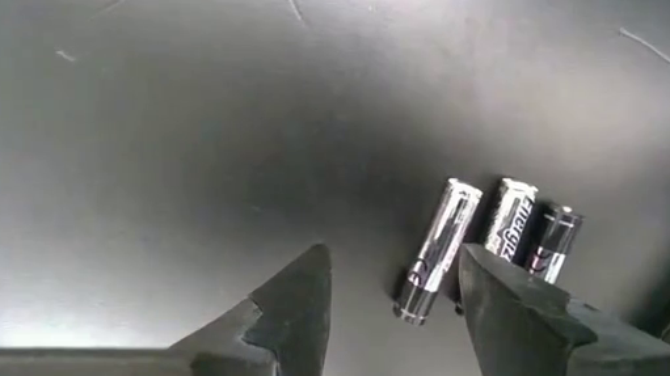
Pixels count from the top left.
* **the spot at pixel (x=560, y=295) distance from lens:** 7.3 centimetres
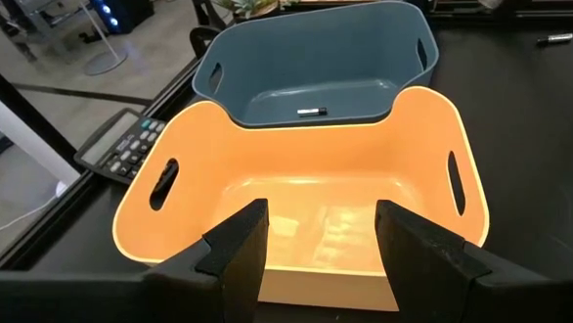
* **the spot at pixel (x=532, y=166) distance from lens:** 38.1 centimetres
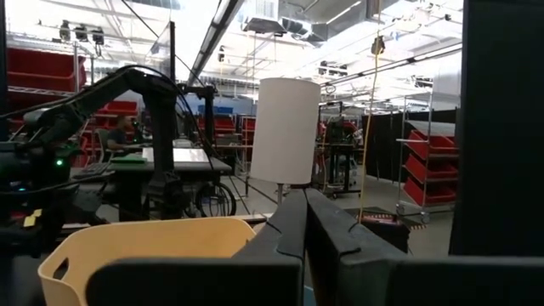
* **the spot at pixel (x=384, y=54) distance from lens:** 449.8 centimetres
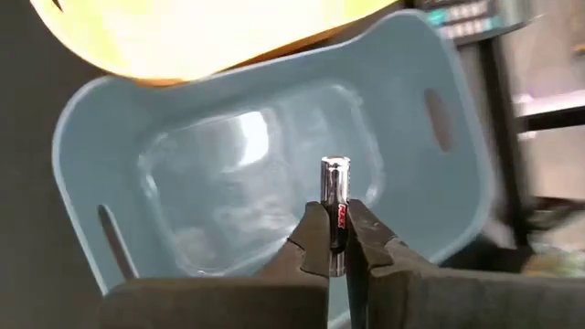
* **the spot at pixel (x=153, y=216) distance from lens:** 25.2 centimetres
